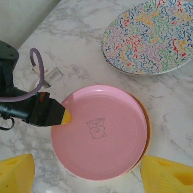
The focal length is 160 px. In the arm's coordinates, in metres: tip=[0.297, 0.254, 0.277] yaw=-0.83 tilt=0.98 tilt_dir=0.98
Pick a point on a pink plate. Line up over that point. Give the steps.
Pink plate: pixel (101, 132)
Spot straight below the gripper: (134, 182)
Gap right in the picture ≈ -0.054 m
Gap up in the picture ≈ 0.098 m
Picture right, in the arm's axes = (cos(yaw), sin(yaw)) = (cos(-0.83), sin(-0.83)) = (0.675, -0.738)
Picture up, in the arm's axes = (-sin(yaw), cos(yaw)) = (0.738, 0.675)
Move = gap right × picture right + gap up × picture up = -0.054 × (0.675, -0.738) + 0.098 × (0.738, 0.675) = (0.036, 0.106) m
New position = tip + move = (0.297, 0.254) + (0.036, 0.106) = (0.333, 0.360) m
Distance to move = √(0.036² + 0.106²) = 0.112 m
Lined up already (within 0.02 m)? 0.112 ≥ 0.02, so no
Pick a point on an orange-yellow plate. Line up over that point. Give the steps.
Orange-yellow plate: pixel (148, 123)
Spot straight below the gripper: (134, 182)
Gap right in the picture ≈ 0.044 m
Gap up in the picture ≈ 0.102 m
Picture right, in the arm's axes = (cos(yaw), sin(yaw)) = (cos(-0.83), sin(-0.83)) = (0.675, -0.738)
Picture up, in the arm's axes = (-sin(yaw), cos(yaw)) = (0.738, 0.675)
Move = gap right × picture right + gap up × picture up = 0.044 × (0.675, -0.738) + 0.102 × (0.738, 0.675) = (0.105, 0.036) m
New position = tip + move = (0.297, 0.254) + (0.105, 0.036) = (0.402, 0.290) m
Distance to move = √(0.105² + 0.036²) = 0.111 m
Lined up already (within 0.02 m)? 0.111 ≥ 0.02, so no
